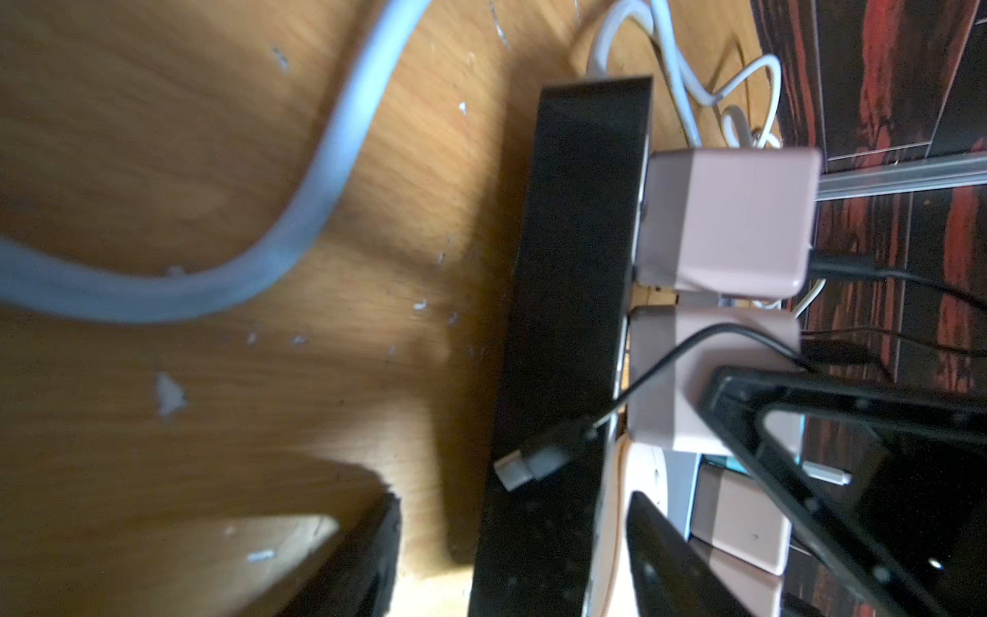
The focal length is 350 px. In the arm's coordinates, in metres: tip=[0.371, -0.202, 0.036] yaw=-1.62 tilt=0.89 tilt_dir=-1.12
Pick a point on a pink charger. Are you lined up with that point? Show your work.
Pink charger: pixel (728, 209)
Where the gripper would land if lowered vertically: (506, 508)
Offset right in the image ≈ 0.040 m
Offset up in the image ≈ 0.076 m
Image right, in the arm's axes = (cos(yaw), sin(yaw)) = (cos(-1.62), sin(-1.62)) = (-0.049, -0.999)
Image up, in the arm's axes = (-sin(yaw), cos(yaw)) = (0.999, -0.049)
Move = offset right × image right + offset up × image up = 0.040 × (-0.049, -0.999) + 0.076 × (0.999, -0.049) = (0.074, -0.044) m
Target = tip + move = (0.371, -0.202) + (0.074, -0.044) = (0.445, -0.246) m
Distance to move = √(0.074² + (-0.044)²) = 0.086 m
Lined up (within 0.02 m)? 0.086 ≥ 0.02, so no
